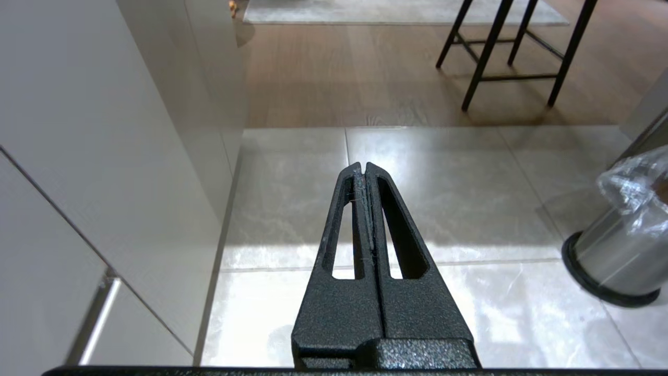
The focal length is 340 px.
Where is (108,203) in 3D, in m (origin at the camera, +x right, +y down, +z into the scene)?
(-0.273, 0.011, 0.408)

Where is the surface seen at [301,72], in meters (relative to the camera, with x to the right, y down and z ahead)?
(-0.163, -0.600, 1.677)

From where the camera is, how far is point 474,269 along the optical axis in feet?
3.123

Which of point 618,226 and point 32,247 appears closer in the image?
point 32,247

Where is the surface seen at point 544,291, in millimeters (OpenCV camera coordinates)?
(567, 263, 910)

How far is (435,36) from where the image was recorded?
201.3 cm

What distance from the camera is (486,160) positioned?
1263 millimetres

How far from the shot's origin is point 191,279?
68.1 cm

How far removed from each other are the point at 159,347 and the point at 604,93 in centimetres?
205.5

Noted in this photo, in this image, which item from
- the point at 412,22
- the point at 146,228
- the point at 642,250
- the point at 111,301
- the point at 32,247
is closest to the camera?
the point at 32,247

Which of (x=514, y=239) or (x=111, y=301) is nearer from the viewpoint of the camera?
(x=111, y=301)

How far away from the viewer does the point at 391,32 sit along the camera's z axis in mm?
2032

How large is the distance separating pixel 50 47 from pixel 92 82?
0.059 m

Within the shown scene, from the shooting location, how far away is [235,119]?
106.2cm

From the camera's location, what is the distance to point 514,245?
39.76 inches

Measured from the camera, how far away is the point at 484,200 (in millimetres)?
1127

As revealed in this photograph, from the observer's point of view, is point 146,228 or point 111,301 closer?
point 111,301

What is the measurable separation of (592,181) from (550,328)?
644 mm

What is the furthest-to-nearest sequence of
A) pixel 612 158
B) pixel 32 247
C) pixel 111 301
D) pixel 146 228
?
pixel 612 158 → pixel 146 228 → pixel 111 301 → pixel 32 247

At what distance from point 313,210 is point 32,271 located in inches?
31.75

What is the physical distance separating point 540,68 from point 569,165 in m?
0.816

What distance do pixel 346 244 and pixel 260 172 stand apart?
0.428 m

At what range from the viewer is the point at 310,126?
138.2cm
